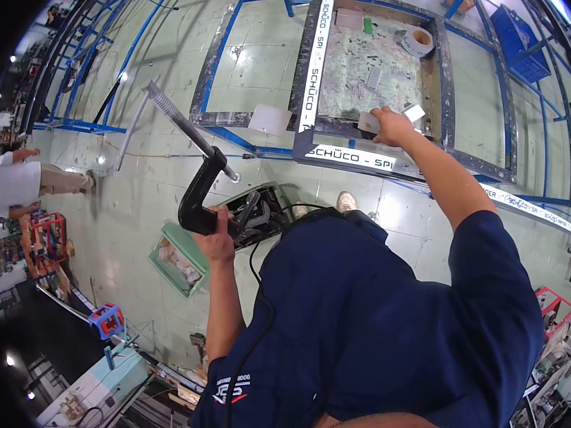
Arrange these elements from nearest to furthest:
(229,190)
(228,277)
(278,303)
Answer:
(278,303)
(228,277)
(229,190)

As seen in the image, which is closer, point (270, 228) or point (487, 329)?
point (487, 329)

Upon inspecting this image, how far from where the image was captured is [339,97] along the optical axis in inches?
25.71

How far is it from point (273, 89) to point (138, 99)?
4.910 ft

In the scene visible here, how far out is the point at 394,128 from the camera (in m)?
0.44

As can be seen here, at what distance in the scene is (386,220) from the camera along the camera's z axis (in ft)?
4.46

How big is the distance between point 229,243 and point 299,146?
0.26m

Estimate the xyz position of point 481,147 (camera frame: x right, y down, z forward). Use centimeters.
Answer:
(153.4, -55.4, 115.9)

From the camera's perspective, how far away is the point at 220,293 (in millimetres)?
411

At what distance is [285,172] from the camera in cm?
141.7

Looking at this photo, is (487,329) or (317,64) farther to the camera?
(317,64)

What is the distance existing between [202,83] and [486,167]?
39.82 inches

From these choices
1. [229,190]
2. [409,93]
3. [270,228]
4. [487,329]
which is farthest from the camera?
[229,190]

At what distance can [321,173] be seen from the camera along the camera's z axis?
139.7 centimetres

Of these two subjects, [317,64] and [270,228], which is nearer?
[317,64]

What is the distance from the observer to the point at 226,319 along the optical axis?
1.317 ft

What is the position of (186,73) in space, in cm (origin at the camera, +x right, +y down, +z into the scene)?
(-89.9, -122.9, 150.2)

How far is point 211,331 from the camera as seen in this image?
1.310ft

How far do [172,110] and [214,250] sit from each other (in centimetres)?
27.4

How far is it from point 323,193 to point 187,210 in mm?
1172

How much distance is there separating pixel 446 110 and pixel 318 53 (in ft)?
1.44

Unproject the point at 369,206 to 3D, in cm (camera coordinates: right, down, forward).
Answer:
(54.8, -4.9, 136.3)

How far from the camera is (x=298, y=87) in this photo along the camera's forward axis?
0.57 metres
